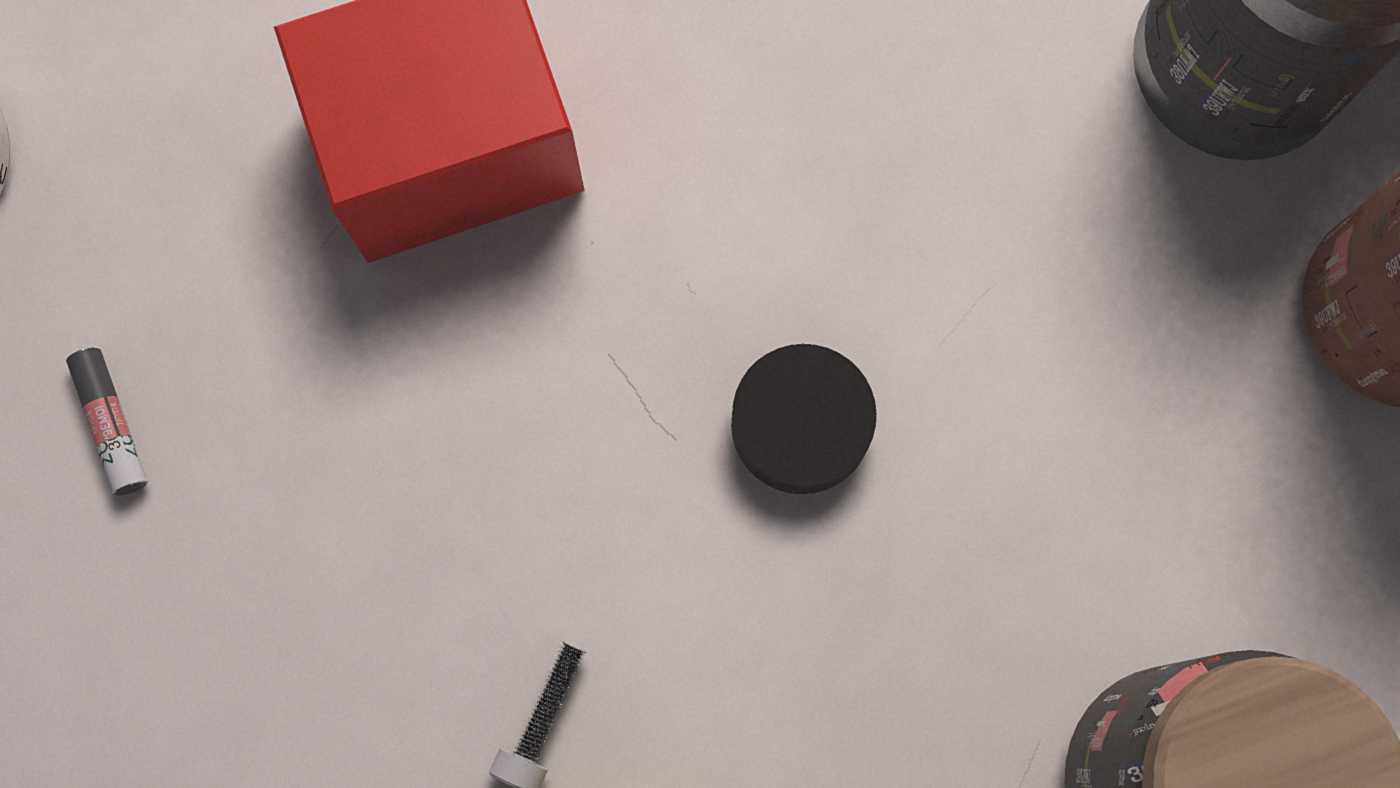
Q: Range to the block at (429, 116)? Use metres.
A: 0.49
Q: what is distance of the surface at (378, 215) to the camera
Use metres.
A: 0.51
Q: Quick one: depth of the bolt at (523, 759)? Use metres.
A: 0.50
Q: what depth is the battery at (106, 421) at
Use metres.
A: 0.52
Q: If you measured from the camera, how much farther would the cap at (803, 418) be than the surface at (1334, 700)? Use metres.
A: 0.10
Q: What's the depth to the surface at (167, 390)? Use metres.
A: 0.54
